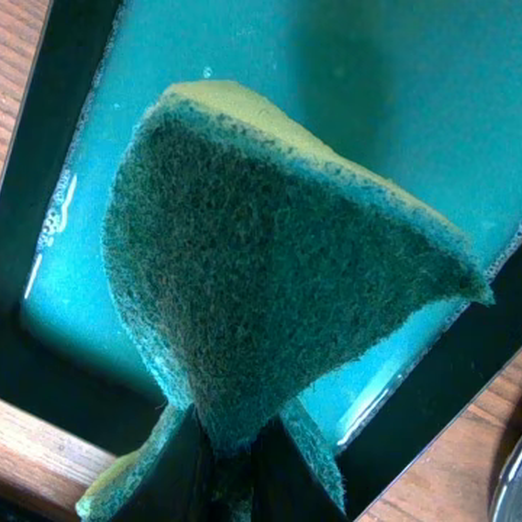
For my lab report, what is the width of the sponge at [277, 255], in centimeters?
5.1
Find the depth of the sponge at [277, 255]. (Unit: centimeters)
7.4
